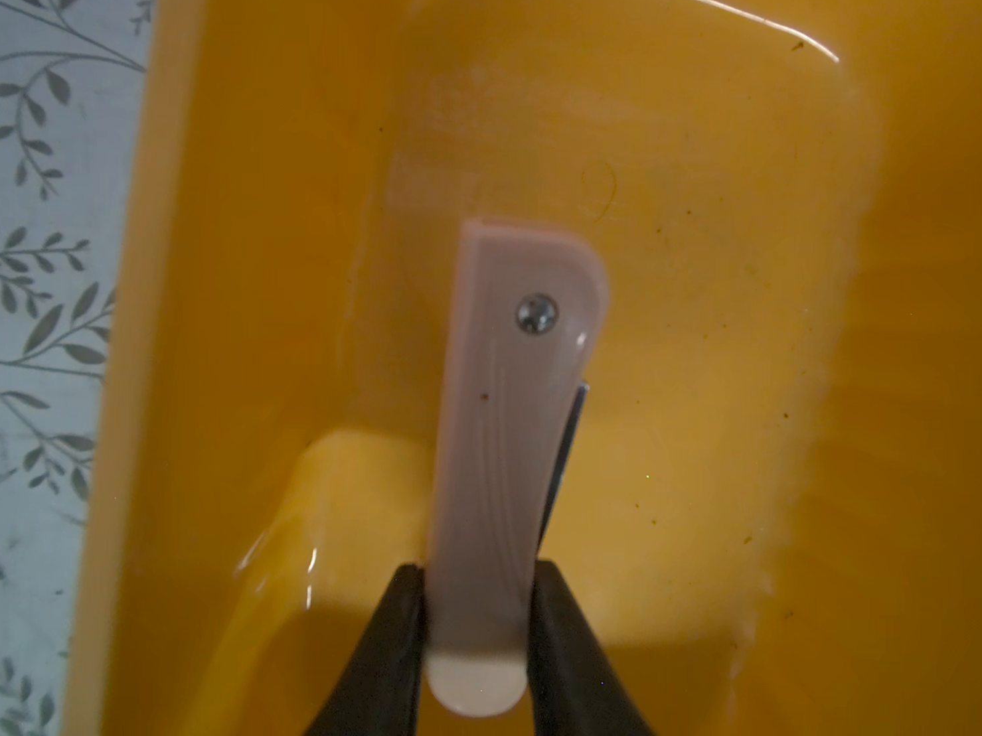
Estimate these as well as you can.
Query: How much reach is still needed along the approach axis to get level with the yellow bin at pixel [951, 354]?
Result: 25 mm ahead.
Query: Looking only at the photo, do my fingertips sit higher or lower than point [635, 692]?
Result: In the photo, the fingertips appear higher than point [635, 692].
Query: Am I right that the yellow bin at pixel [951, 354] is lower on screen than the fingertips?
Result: No.
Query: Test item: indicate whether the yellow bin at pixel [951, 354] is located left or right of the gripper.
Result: Right.
